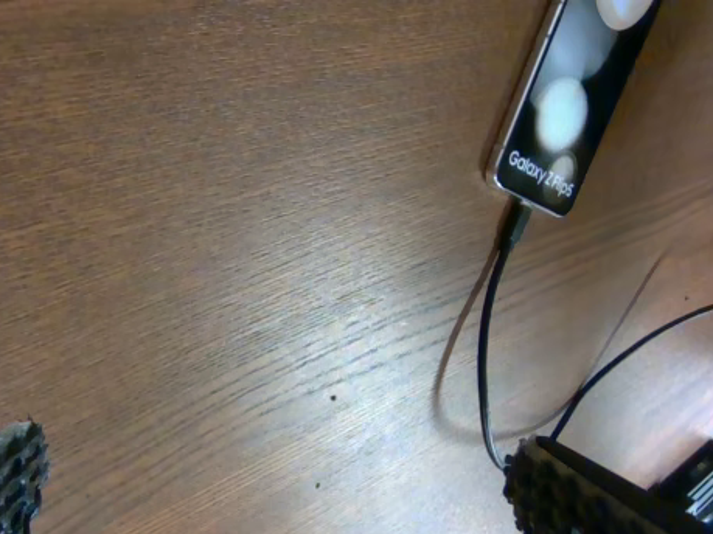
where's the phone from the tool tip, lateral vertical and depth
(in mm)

144 right, 73 up, 193 forward

